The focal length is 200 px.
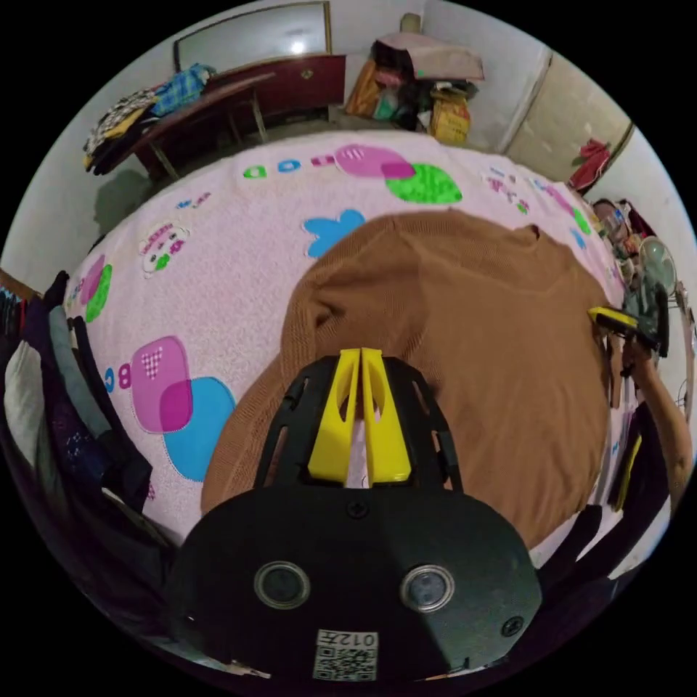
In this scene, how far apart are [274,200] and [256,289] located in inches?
6.38

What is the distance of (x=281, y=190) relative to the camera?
257 millimetres

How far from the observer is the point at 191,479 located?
188 millimetres

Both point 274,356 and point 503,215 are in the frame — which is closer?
point 274,356

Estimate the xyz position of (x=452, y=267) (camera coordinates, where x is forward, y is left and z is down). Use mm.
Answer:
(237, -131, -113)

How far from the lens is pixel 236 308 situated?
22.4 centimetres

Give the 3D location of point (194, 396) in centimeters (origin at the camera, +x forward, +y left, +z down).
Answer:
(20.5, 19.4, 5.3)

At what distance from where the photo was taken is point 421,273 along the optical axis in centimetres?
23.5

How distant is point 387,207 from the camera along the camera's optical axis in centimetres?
25.7

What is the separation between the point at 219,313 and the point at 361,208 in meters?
0.242

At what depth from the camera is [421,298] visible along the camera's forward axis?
0.231 m

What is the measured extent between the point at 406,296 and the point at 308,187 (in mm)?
240

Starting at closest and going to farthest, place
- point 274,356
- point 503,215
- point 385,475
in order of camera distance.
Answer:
point 385,475 → point 274,356 → point 503,215

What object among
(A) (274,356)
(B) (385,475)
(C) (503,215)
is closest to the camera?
(B) (385,475)

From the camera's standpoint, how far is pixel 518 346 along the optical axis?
0.729 feet

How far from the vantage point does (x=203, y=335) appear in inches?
8.57

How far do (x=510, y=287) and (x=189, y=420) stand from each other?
46.7 cm

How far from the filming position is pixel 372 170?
27.0 cm

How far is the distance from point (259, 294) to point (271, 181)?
22.6cm

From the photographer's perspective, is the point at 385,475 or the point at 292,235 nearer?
the point at 385,475

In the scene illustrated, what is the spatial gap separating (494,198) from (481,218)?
0.126 m

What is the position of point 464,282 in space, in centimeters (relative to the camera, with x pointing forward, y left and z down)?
(23.3, -14.4, -9.2)
